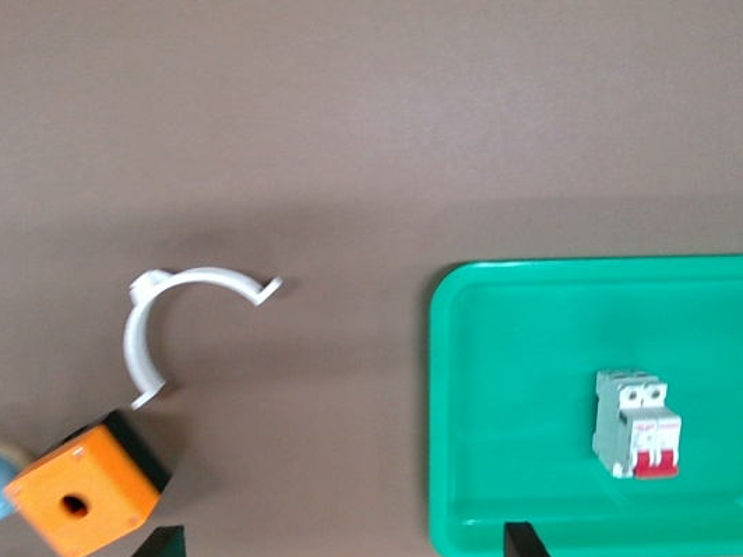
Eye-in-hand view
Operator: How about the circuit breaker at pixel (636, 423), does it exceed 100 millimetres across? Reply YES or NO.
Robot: NO
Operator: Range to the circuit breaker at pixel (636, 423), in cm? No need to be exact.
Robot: 39 centimetres
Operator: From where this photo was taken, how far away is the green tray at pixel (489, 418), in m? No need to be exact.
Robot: 0.45 metres
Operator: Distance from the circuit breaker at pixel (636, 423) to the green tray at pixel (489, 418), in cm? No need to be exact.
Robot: 11 centimetres
